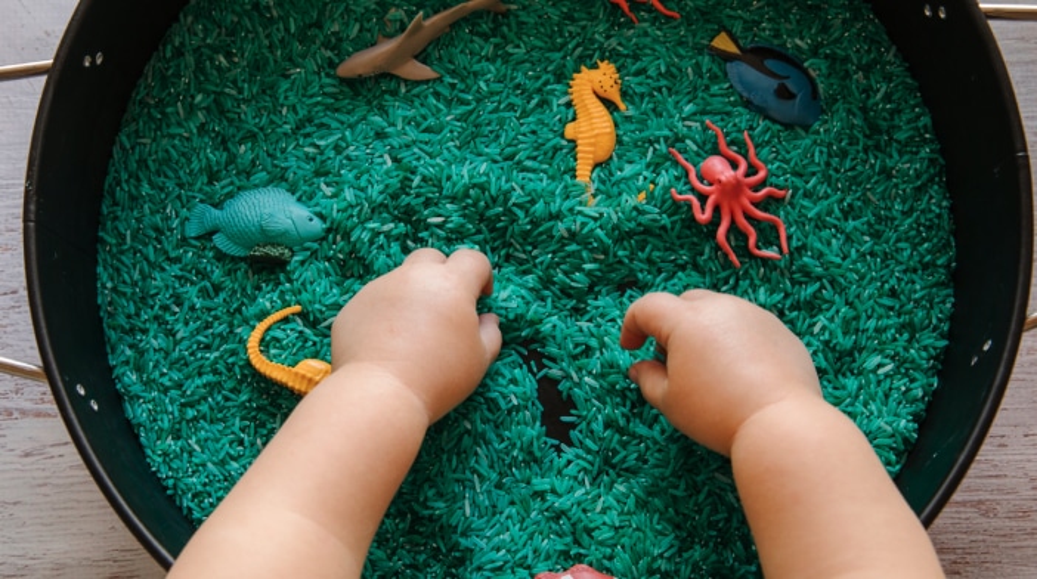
Judging from the image, the ocean animal toy at 731,195 is about 6.0 centimeters long.
The width across the orange seahorse toy at 593,117 works out to 2.0 centimeters.
The orange seahorse toy at 593,117 sits 55.1 centimeters from the camera.
From the viewpoint of this photo, the ocean animal toy at 731,195 is 53.9 centimeters away.
